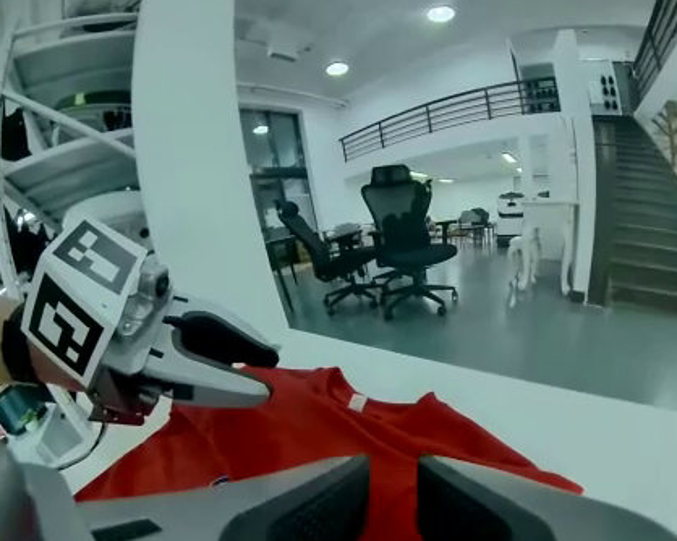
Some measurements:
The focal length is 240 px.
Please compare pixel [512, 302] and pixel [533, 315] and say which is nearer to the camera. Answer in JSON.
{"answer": "pixel [533, 315]"}
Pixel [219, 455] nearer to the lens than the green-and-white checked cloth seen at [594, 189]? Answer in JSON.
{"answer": null}
